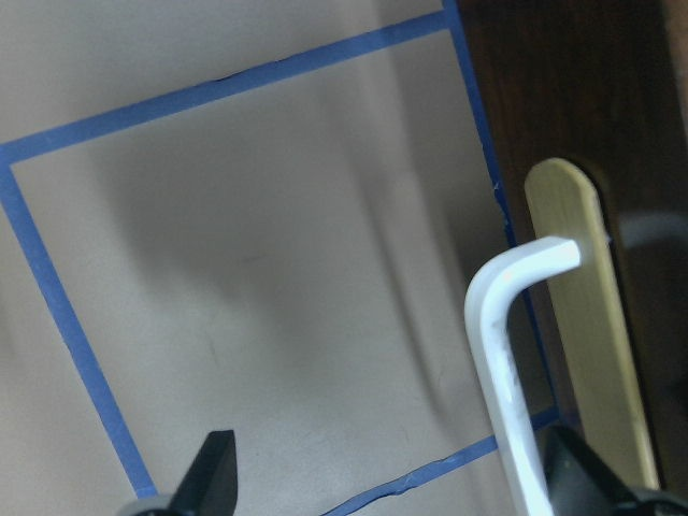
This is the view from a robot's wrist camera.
Prompt: what in-plane offset gets the end effector aligned with the white handle at pixel (499, 343) in the wrist cam view
Use a full sentence.
Response: Lining up the fingers on the white handle at pixel (499, 343) means moving them 0.039 m right and 0.028 m up.

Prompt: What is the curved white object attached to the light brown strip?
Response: A bar-shaped handle.

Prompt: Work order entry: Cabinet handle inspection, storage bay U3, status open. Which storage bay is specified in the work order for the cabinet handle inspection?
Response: The work order specifies storage bay U3.

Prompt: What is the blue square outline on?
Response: The pale, flat surface.

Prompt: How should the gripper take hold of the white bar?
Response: Close the fingers around the straight section of the bar, away from the bend, and grip it firmly before pulling gently.

